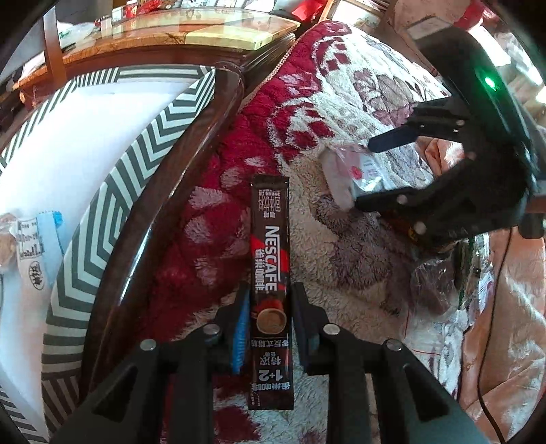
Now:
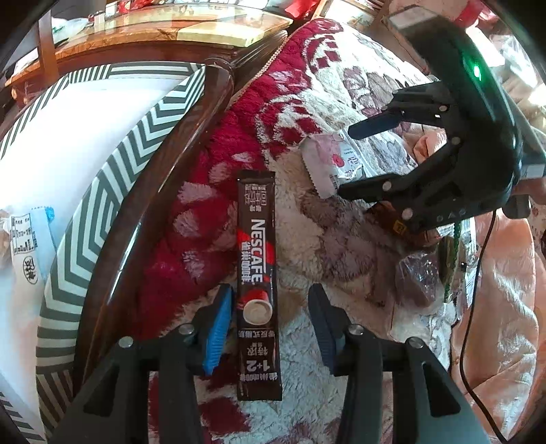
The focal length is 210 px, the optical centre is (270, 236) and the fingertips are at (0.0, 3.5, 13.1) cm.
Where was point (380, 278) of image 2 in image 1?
[395, 286]
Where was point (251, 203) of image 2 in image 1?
[265, 209]
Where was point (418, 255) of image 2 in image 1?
[433, 261]
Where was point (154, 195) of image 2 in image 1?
[165, 200]
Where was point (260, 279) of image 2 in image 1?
[275, 288]
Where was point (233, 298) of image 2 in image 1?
[249, 305]
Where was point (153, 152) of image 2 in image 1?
[163, 156]
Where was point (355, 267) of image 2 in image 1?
[370, 274]
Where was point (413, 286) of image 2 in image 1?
[428, 293]
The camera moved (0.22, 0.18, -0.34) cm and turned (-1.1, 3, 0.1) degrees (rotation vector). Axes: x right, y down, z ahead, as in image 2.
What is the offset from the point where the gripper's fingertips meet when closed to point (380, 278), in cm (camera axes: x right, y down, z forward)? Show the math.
In image 1: (395, 286)
Lens distortion: too large to triangulate
Depth ~ 14.1 cm
Right of the camera ~ 8.4 cm
Down from the camera ~ 3.2 cm
Offset = (right, down, depth) - fingertips = (8.4, 3.2, 14.1) - (0.0, 3.5, 13.1) = (8.4, -0.3, 1.0) cm
If I closed now, would that point be between the fingertips? no
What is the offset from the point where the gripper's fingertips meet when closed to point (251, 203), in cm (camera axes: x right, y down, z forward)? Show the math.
In image 1: (265, 209)
Lens distortion: small
With the camera's turn undone = (265, 209) rotated by (1.1, -3, -0.1) degrees = (254, 205)
Disparity in x = 254 - 251 = 3 px, too small to triangulate
Depth ~ 13.4 cm
Right of the camera = (x - centre x) * depth / focal length = (251 - 270) * 13.4 / 210 = -1.2 cm
Down from the camera = (y - centre y) * depth / focal length = (203 - 236) * 13.4 / 210 = -2.1 cm
Offset = (right, down, depth) - fingertips = (-1.2, -2.1, 13.4) - (0.0, 3.5, 13.1) = (-1.2, -5.6, 0.3) cm
If I closed now, would that point be between the fingertips? no
